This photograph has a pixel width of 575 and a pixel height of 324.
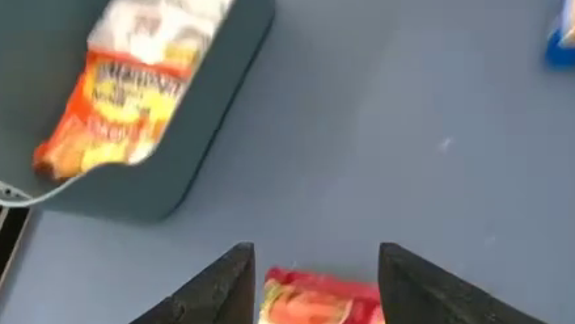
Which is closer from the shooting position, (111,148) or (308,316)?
(308,316)

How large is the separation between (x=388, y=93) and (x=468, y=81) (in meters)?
0.06

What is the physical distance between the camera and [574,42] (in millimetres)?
269

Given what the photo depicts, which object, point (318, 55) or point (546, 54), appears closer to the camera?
point (546, 54)

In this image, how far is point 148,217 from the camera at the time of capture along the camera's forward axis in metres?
0.31

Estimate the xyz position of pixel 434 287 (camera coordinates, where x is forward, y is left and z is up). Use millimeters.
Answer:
(77, -27, -23)

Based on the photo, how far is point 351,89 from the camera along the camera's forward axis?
1.072 feet

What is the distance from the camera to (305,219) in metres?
0.30

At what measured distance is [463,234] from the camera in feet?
0.87

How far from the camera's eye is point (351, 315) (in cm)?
24.2

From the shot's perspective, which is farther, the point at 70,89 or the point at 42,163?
the point at 70,89

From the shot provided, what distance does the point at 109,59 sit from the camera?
0.36 metres

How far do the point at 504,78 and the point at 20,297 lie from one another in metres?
0.41

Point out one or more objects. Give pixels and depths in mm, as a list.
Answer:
- grey-blue bin [0,78]: 337 mm

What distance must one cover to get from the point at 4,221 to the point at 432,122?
1.176 ft

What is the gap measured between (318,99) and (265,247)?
0.12 meters

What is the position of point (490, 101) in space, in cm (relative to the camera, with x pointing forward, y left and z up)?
(29.4, -13.8, 4.1)

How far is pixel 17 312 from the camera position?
33.4 cm
